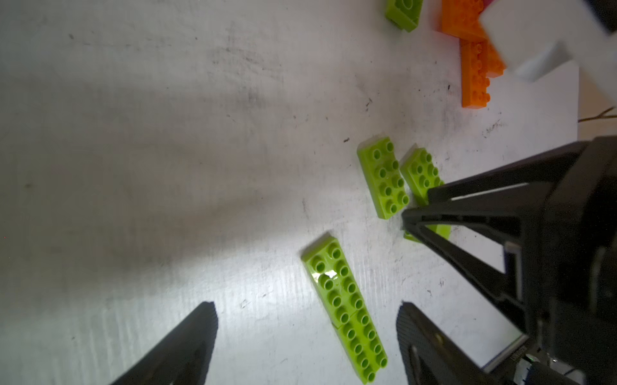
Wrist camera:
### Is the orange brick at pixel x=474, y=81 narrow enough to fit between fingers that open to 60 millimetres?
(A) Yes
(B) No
A

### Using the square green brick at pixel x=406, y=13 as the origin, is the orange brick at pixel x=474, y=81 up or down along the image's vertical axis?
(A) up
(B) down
B

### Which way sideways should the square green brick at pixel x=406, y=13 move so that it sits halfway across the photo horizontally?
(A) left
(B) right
A

